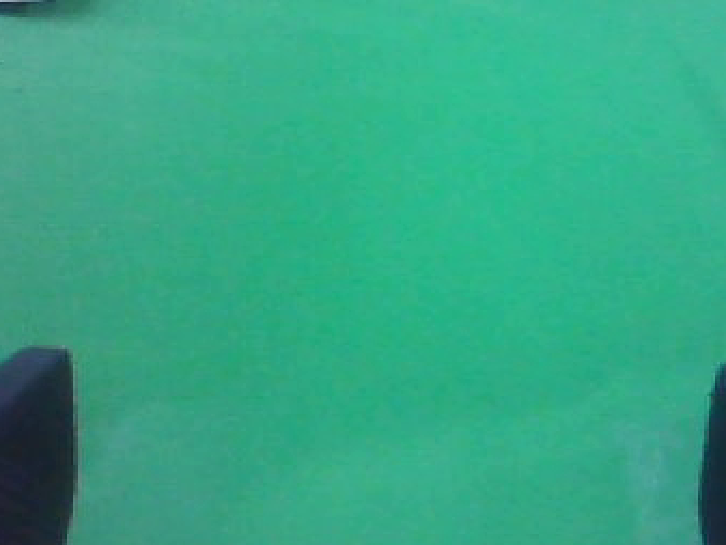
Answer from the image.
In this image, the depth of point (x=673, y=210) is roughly 437 mm.
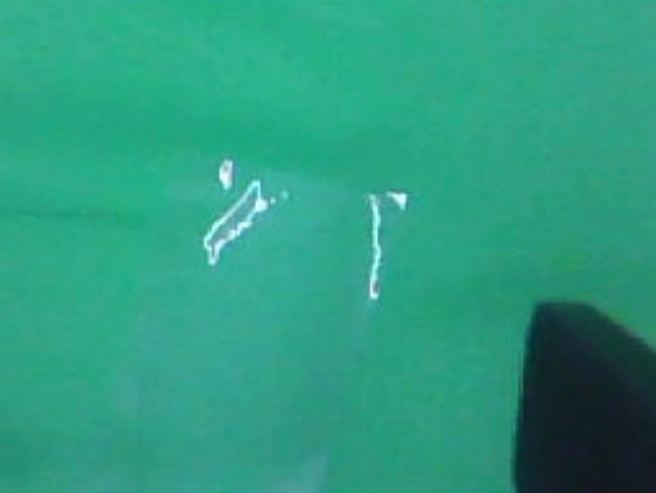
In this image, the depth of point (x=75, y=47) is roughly 332 mm.
